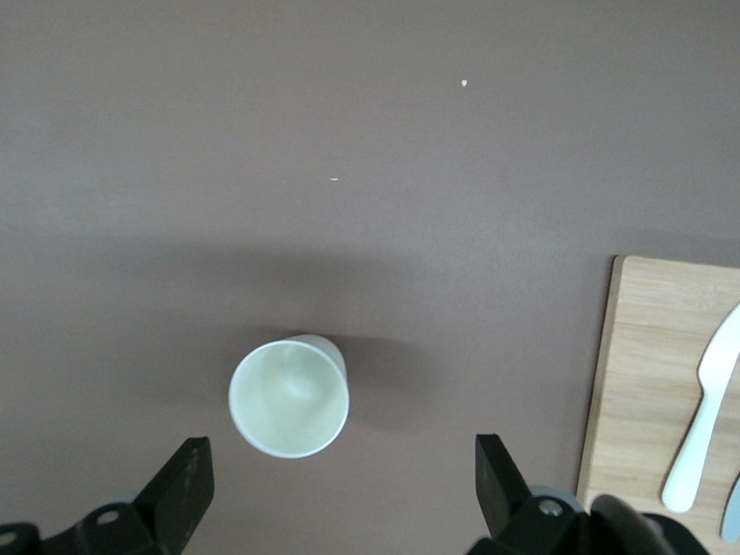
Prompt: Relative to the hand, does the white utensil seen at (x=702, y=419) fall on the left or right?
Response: Right, that's it.

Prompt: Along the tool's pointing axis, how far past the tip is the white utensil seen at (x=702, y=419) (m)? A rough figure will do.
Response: 0.16 metres from the fingertips.

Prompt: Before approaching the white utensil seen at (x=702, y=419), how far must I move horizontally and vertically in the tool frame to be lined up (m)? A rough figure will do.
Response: You'd move 0.26 metres right and 0.07 metres down.

